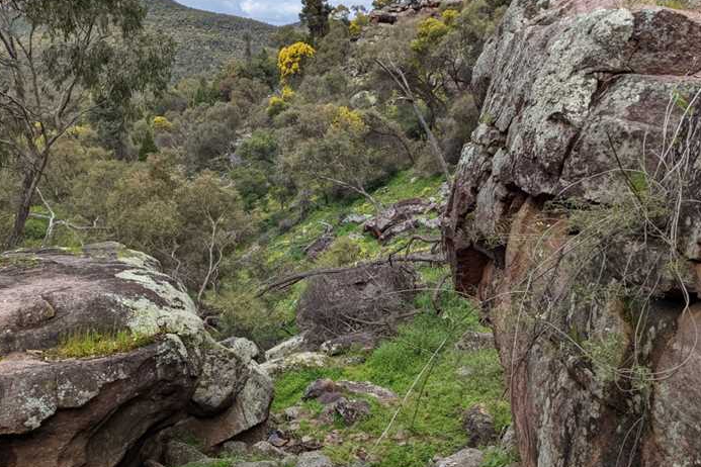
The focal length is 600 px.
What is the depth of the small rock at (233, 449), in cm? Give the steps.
Edge pixels: (221, 448), (248, 448)
Physical span ≈ 37.2 cm
Span in pixels = 248 - 221 = 27 px
Depth = focal length · physical span / span in pixels = 600 · 37.2 / 27 = 826.7 cm
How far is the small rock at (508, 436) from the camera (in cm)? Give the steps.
Edge pixels: (512, 424), (502, 449)
Physical span ≈ 25.7 cm
Span in pixels = √((512 - 502)² + (449 - 424)²) = 27 px
Depth = focal length · physical span / span in pixels = 600 · 25.7 / 27 = 571.1 cm
